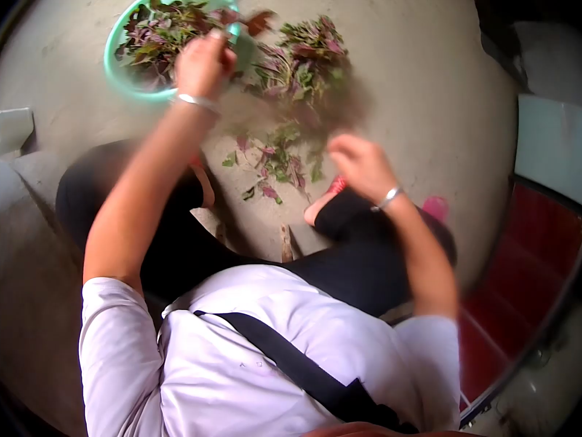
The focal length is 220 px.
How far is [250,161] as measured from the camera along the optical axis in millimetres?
604

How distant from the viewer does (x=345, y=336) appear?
0.192 meters

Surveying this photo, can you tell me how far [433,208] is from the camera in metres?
0.833

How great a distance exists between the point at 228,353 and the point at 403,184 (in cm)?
81.3

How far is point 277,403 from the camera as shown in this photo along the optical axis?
0.119 m

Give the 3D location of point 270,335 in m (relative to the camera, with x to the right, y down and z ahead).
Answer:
(-0.019, 0.110, 0.190)

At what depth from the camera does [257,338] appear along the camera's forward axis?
0.182 meters

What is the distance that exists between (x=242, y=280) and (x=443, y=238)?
976mm

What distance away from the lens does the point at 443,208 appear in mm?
849

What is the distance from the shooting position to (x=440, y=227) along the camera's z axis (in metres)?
0.875

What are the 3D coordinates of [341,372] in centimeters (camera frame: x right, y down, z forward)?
(4.5, 13.9, 16.3)

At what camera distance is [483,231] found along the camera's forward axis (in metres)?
0.954

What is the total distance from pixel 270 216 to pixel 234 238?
13.7cm

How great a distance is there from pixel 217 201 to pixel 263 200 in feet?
0.449

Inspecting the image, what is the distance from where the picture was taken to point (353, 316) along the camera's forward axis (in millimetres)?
220

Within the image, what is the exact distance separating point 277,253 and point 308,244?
10.7cm

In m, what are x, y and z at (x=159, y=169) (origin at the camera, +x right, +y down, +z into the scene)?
(-0.116, -0.043, 0.170)

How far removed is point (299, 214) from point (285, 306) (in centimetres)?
49.4
